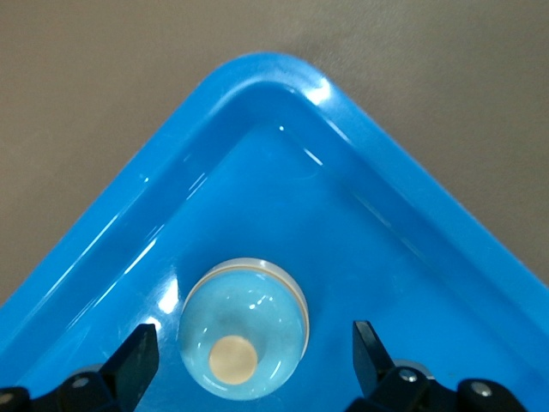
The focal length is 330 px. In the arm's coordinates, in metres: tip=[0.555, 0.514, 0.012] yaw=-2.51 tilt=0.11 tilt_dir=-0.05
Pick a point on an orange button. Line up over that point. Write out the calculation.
Orange button: pixel (232, 360)
Spot straight below the gripper: (254, 328)
Offset right in the picture ≈ -0.004 m
Offset up in the picture ≈ -0.001 m
Picture right, in the arm's axes = (cos(yaw), sin(yaw)) = (cos(-2.51), sin(-2.51)) = (-0.807, -0.590)
Picture up, in the arm's axes = (-sin(yaw), cos(yaw)) = (0.590, -0.807)
Move = offset right × picture right + offset up × picture up = -0.004 × (-0.807, -0.590) + (-0.001) × (0.590, -0.807) = (0.003, 0.003) m
New position = tip + move = (0.555, 0.514) + (0.003, 0.003) = (0.558, 0.517) m
Distance to move = √(0.003² + 0.003²) = 0.004 m
Lined up already (within 0.02 m)? 0.004 < 0.02, so yes
